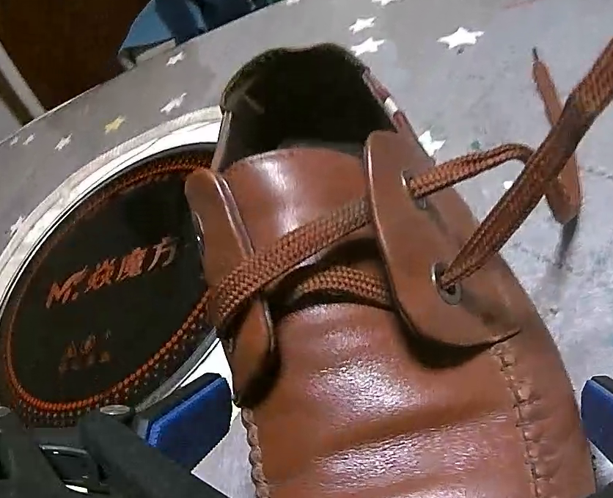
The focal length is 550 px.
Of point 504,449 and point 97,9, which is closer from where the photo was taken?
point 504,449

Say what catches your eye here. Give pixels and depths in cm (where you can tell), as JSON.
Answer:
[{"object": "round black inset hob", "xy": [111, 260], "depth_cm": 33.4}, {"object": "brown lace", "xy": [595, 97]}, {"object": "brown leather shoe", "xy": [404, 390], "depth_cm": 12.7}]

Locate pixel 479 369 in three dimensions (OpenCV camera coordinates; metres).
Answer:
(0.043, 0.031, 0.130)

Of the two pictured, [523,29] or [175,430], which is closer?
[175,430]

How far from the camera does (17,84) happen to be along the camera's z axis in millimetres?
2182

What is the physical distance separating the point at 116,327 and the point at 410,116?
0.201 m

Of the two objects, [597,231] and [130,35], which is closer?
[597,231]

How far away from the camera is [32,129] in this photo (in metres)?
0.605

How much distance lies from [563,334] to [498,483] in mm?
78

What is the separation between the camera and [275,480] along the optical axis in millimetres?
130

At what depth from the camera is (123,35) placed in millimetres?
2273

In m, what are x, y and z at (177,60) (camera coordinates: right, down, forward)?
(-0.137, -0.188, 0.521)

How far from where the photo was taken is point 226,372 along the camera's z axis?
23.3 centimetres

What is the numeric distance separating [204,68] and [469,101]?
274 mm

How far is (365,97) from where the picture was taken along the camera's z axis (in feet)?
0.676

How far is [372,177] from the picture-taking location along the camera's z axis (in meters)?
0.126

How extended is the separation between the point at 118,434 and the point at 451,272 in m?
0.082

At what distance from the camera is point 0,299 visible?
36.9cm
